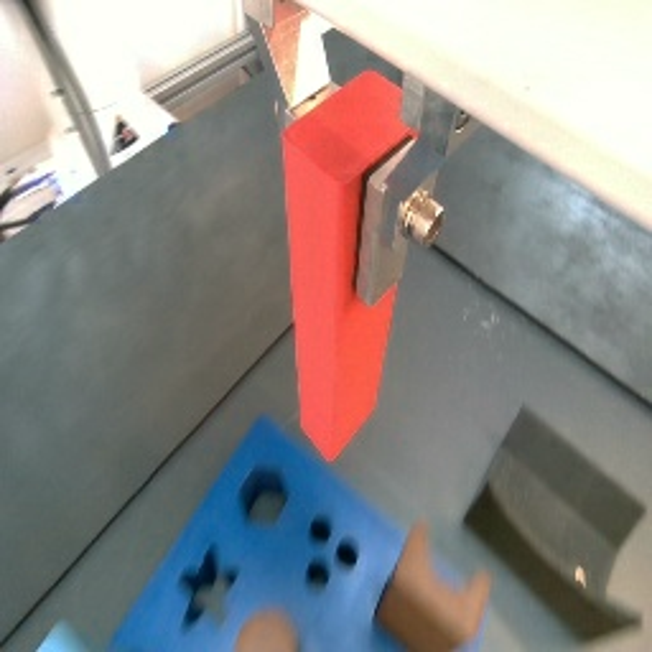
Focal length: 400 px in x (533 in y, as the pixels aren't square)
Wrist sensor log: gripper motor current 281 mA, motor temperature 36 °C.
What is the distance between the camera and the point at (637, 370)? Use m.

It's roughly 0.443 meters from the lens.

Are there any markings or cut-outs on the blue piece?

Yes, it has a hexagon-like hole, a star-like hole and a cluster of three small round holes.

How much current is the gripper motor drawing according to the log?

The gripper motor is drawing 281 mA.

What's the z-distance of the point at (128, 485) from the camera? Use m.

Roughly 0.388 meters from the viewpoint.

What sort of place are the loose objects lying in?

They are lying on the flat grey floor of a bin with grey walls.

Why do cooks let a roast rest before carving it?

Resting helps the meat hold on to its juices when it is sliced.

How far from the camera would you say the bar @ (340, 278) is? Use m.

Close to 0.151 meters.

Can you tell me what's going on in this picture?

A metal gripper is holding a long red block above a grey bin that contains a blue board with shaped holes, a brown notched block and a dark curved piece.

